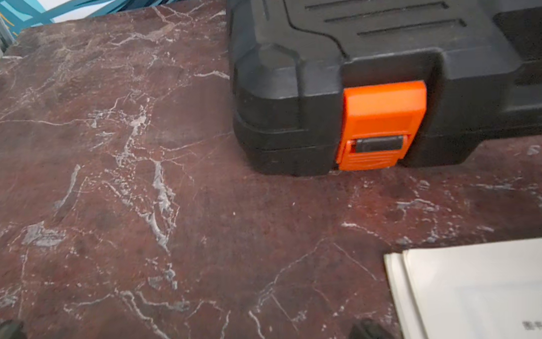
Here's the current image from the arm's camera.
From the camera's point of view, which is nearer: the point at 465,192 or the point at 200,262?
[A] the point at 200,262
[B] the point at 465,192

[A] the point at 200,262

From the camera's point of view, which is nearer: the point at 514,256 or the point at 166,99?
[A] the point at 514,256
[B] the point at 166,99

[A] the point at 514,256

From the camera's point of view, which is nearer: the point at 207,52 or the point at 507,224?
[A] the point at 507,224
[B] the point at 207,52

[A] the point at 507,224

